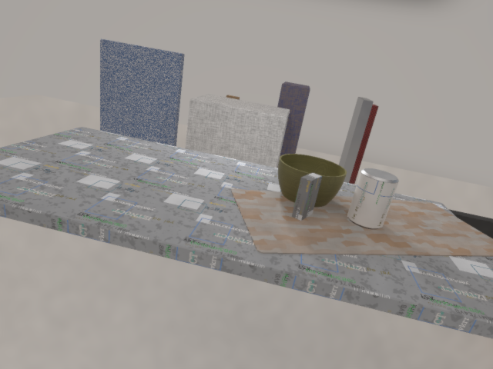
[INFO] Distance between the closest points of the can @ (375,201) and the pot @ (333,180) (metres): 0.03 m
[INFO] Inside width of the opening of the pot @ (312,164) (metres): 0.15 m
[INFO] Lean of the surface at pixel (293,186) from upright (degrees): 14 degrees
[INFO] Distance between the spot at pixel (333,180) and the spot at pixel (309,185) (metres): 0.09 m
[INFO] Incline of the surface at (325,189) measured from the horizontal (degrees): 80 degrees
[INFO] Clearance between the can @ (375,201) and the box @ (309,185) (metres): 0.08 m
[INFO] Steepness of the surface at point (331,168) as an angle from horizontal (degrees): 86 degrees
